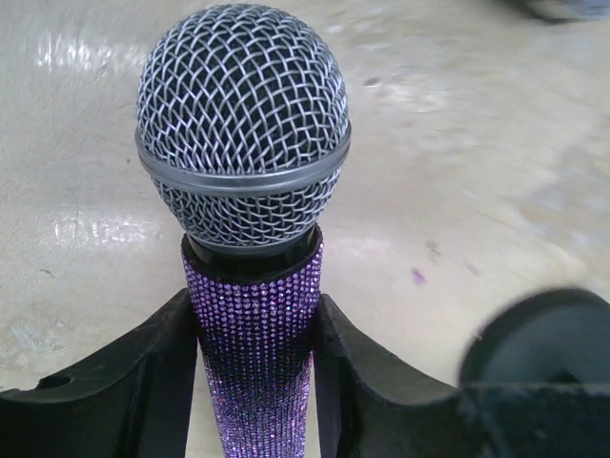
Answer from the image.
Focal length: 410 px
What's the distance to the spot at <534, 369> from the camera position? 256 millimetres.
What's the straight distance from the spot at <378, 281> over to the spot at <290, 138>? 161 millimetres.
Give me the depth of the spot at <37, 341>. 198 millimetres.
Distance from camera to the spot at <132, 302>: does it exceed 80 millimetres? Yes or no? Yes.
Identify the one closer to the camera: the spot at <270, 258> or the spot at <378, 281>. The spot at <270, 258>.
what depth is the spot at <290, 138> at 80 millimetres.
